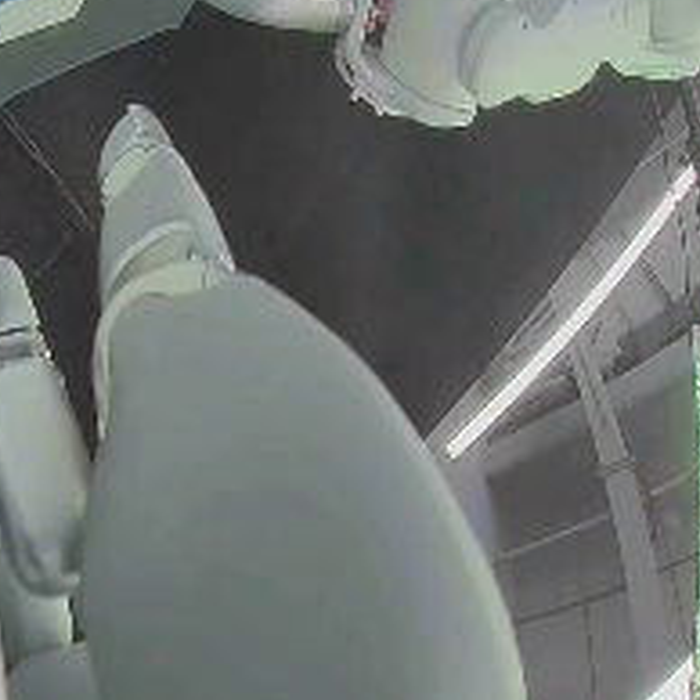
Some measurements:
**Tell me how far into the scene the point at 286,160 sits, measured from the camera.**
~102.9 centimetres

**Compute the depth of the point at 517,182 in camera coordinates.**
~121.4 centimetres

**Range to the point at 550,517?**
~262.8 centimetres

**Depth reading at the point at 297,52?**
~96.3 centimetres

